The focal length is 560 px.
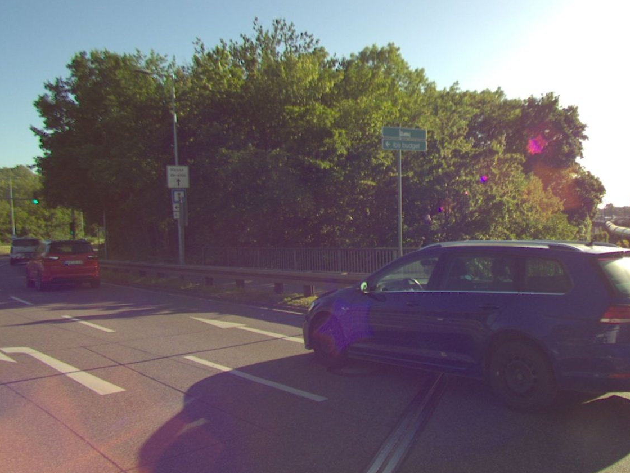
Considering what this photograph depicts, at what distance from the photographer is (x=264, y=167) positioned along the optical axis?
20785 mm

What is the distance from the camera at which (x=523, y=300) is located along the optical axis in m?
4.64

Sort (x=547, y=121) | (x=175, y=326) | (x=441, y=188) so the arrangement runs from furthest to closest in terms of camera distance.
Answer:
(x=547, y=121)
(x=441, y=188)
(x=175, y=326)

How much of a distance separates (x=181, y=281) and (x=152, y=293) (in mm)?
3121

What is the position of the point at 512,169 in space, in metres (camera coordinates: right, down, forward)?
(8.38, -2.78, 22.92)

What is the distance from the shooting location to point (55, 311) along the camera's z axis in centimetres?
1387

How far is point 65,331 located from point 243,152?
13.6 m

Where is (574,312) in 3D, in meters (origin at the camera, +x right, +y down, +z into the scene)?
(2.09, 0.60, 4.30)

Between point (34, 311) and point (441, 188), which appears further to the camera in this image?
point (441, 188)

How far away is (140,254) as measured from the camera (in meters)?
36.1

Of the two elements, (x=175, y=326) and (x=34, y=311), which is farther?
(x=34, y=311)

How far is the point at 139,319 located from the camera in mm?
11941

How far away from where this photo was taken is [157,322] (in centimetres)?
1132

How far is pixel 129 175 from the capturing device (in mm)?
27732

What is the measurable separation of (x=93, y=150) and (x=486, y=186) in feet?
66.7

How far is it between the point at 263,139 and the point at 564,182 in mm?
33518

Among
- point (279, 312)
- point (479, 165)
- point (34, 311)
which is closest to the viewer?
point (279, 312)

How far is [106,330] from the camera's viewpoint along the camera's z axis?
1049 centimetres

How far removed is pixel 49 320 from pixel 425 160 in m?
12.5

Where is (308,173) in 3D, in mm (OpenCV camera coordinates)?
(-193, -2310, 21255)

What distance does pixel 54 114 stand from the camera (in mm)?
38754

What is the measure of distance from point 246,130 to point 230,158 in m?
8.21

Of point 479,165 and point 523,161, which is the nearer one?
point 479,165
